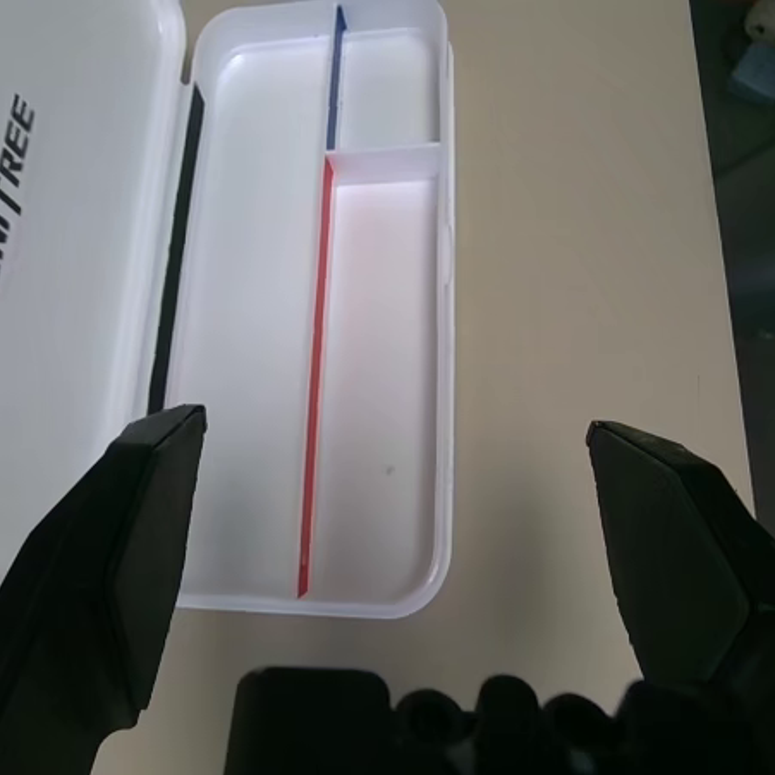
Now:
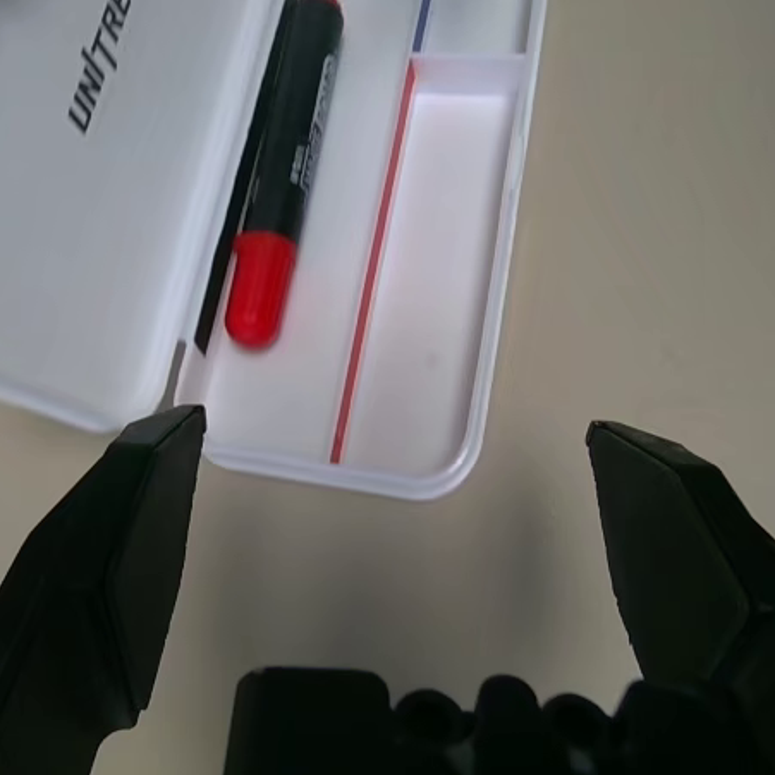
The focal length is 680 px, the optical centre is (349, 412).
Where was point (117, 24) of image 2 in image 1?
[16, 168]
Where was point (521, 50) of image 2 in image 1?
[435, 138]
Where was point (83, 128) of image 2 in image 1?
out of view
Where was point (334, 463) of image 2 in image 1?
[303, 595]
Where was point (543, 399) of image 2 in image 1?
[508, 497]
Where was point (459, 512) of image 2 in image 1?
[439, 629]
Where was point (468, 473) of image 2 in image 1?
[442, 582]
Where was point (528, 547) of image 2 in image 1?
[514, 657]
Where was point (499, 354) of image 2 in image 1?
[456, 454]
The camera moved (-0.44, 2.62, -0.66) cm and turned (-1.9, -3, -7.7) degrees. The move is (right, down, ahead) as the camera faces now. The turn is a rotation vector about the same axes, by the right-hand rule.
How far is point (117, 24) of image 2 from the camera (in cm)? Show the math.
Match in image 1: (16, 168)
Lens distortion: small
Without the rotation = (16, 168) rotated by (1.9, 3, 7.7) degrees = (91, 108)
Parallax in y = 108 − 24 = 84 px
Pixels from centre = 108 − 412 = -304 px
Depth = (focal length × move down − pixels from centre × move ahead) ÷ parallax = (680 × 2.62 − (-304) × (-0.66)) ÷ 84 = (1781.6 − 200.64) ÷ 84 = 1580.96 ÷ 84 = 18.8 cm
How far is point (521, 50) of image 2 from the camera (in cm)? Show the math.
Match in image 1: (435, 138)
Lens distortion: small
Without the rotation = (435, 138) rotated by (1.9, 3, 7.7) degrees = (511, 126)
Parallax in y = 126 − 50 = 76 px
Pixels from centre = 126 − 412 = -286 px
Depth = (focal length × move down − pixels from centre × move ahead) ÷ parallax = (680 × 2.62 − (-286) × (-0.66)) ÷ 76 = (1781.6 − 188.76) ÷ 76 = 1592.84 ÷ 76 = 21.0 cm
